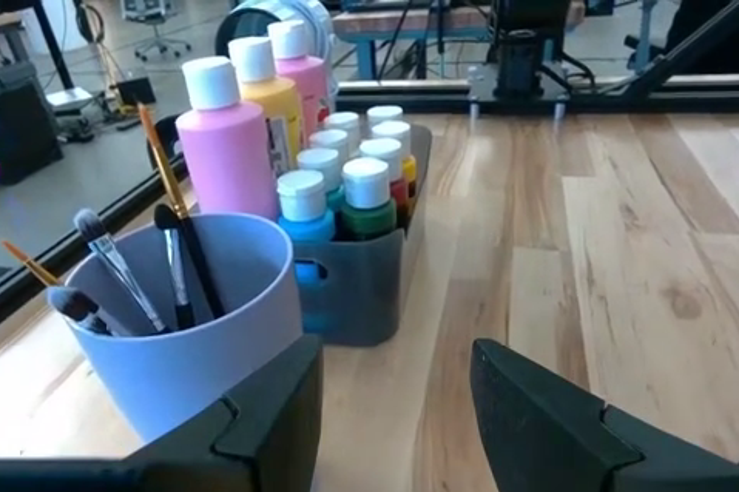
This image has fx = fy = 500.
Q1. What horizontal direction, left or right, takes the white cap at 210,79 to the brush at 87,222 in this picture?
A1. left

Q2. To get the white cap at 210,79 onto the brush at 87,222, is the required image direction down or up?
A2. down

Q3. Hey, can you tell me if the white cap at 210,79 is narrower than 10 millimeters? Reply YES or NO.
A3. NO

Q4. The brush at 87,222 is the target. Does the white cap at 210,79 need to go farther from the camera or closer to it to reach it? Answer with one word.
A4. closer

